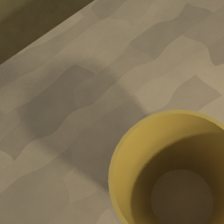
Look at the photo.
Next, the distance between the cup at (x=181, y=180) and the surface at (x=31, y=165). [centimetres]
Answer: About 16.2 centimetres apart.
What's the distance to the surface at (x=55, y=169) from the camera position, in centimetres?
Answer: About 34.4 centimetres.
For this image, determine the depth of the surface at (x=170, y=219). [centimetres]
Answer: Around 29.5 centimetres.
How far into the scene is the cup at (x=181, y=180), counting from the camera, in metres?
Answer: Estimated at 0.306 metres.
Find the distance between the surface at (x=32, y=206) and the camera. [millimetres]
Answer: Looks like 334 millimetres.
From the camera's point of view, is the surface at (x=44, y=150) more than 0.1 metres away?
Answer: Yep
